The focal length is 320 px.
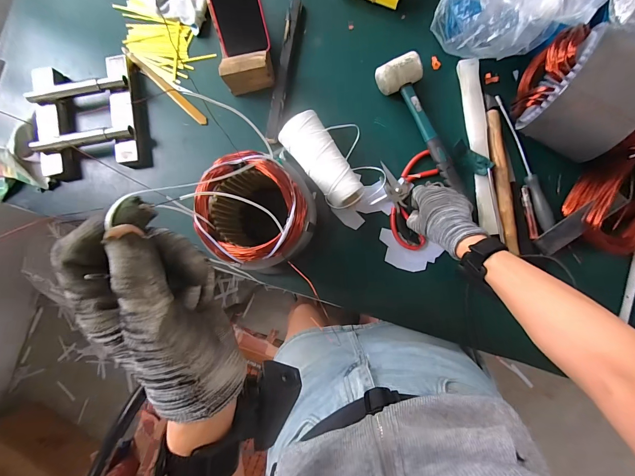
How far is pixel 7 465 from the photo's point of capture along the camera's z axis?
104.9 centimetres

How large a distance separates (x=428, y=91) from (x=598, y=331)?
0.44m

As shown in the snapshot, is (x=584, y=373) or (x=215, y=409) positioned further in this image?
(x=584, y=373)

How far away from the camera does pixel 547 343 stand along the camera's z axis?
0.32m

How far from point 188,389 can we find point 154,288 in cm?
6.1

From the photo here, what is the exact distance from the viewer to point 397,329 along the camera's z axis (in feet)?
1.98

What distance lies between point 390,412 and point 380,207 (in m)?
0.34

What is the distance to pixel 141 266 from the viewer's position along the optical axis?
0.525 ft

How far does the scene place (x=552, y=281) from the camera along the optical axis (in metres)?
0.34

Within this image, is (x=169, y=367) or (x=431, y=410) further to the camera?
(x=431, y=410)

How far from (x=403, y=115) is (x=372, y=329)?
1.319 ft

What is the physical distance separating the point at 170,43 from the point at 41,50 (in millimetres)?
268

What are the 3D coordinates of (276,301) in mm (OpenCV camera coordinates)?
(-158, 241, 1236)

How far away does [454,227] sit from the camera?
424 millimetres

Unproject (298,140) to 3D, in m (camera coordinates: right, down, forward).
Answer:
(-0.030, -0.160, 0.521)

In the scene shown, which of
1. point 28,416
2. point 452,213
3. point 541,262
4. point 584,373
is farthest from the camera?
point 28,416

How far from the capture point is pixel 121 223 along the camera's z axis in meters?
0.16

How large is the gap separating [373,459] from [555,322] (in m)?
0.22

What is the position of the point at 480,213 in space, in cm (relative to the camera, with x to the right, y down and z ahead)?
(27.1, -4.1, 52.4)

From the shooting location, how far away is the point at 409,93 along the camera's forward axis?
0.53 m

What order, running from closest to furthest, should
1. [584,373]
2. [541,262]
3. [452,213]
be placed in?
[584,373]
[452,213]
[541,262]

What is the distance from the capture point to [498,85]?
1.772 feet

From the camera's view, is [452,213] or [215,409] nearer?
[215,409]
